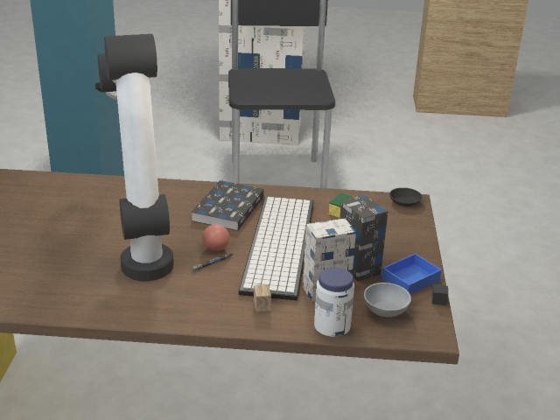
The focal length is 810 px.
Depth reading at the keyboard at pixel <278, 248>? I need it in meters. A rough figure will do.
1.9
Which of the two, point <490, 66> or the tray at pixel <411, 273>, is further from the camera?
point <490, 66>
Distance of point <8, 117> from the lens? I need it in meters. A rough figure will do.
4.2
Point <124, 233> and the block at pixel <262, 297>: distance? I need it in meters. A rough figure will do.
0.3
What is the distance between the camera and the book at pixel <227, 205>? I need it in meters. A rough figure will do.
2.1
How far away from the viewer does the block at pixel <262, 297> sit? I need it in meters. A rough figure will do.
1.7
What's the camera's distance to point <124, 233>? I need it in meters. A rough figure will do.
1.8
